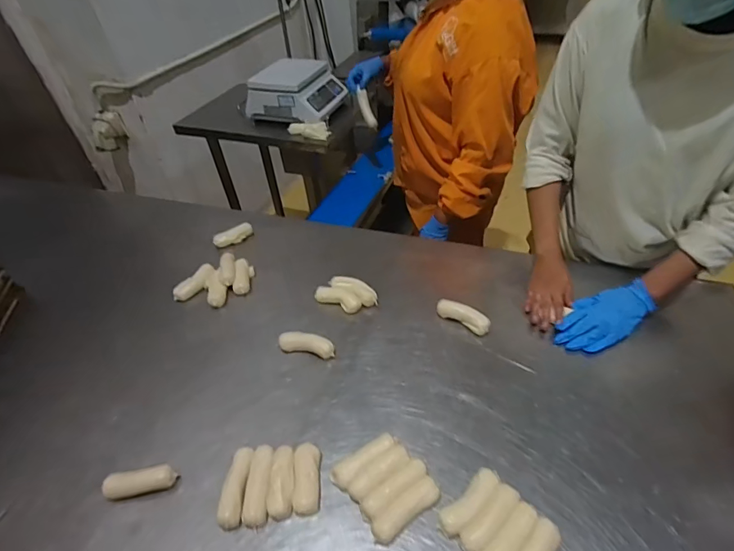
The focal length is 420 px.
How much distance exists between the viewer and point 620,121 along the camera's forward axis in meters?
0.789

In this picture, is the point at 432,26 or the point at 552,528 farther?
the point at 432,26

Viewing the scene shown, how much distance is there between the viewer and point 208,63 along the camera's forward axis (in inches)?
77.15

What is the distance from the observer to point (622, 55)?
741 millimetres

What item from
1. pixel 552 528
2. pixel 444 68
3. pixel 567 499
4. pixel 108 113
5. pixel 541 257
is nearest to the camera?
pixel 552 528

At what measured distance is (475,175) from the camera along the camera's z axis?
1.096 metres

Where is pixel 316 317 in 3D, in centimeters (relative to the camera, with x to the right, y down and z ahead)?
(-11.3, 9.5, 94.5)

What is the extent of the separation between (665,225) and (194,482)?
0.971 meters

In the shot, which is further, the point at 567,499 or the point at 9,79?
the point at 9,79

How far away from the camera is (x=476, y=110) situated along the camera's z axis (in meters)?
1.007

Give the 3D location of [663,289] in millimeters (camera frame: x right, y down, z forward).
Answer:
(575, 29, 811)

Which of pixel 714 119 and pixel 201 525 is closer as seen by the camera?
pixel 201 525

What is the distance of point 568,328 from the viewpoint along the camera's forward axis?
0.794 metres

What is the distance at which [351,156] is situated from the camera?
1775mm

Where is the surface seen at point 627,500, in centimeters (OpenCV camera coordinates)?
(37.9, 32.8, 59.5)

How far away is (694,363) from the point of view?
0.785 metres

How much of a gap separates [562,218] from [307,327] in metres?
0.649

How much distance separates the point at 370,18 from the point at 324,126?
44.56 inches

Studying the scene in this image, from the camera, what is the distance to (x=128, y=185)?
87.57 inches

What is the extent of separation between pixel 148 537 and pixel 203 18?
6.423ft

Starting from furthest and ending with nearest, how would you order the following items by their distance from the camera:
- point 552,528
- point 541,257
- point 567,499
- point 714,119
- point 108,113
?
point 108,113
point 541,257
point 714,119
point 567,499
point 552,528

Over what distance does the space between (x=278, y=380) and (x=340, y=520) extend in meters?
0.291

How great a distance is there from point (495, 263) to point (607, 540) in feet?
2.150
